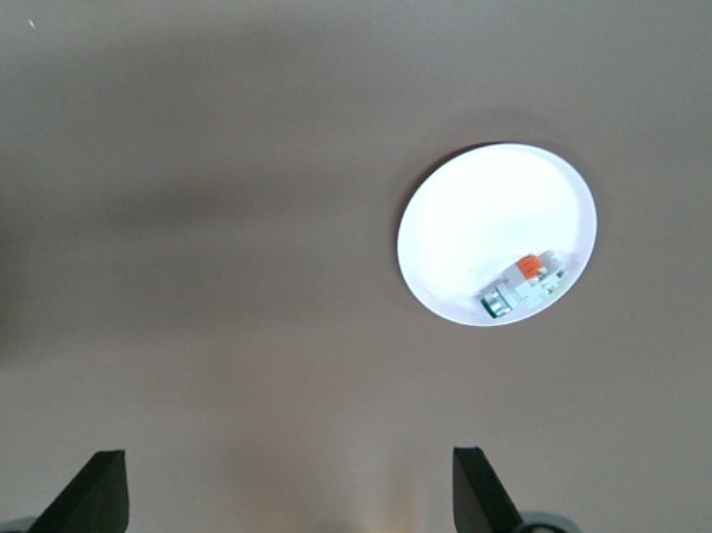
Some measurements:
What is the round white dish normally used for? It is normally used for holding or serving food.
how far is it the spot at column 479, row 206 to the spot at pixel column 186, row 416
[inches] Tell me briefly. Around 15.5 inches.
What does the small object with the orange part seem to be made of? Mostly plastic, some of it clear
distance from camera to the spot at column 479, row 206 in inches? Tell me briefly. About 20.5 inches.
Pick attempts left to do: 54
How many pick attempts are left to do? There are 54 pick attempts left to do.
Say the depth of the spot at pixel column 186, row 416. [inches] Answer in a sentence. Its depth is about 24.4 inches.
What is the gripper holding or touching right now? The gripper isn't holding anything; its two black fingers are apart with nothing between them.
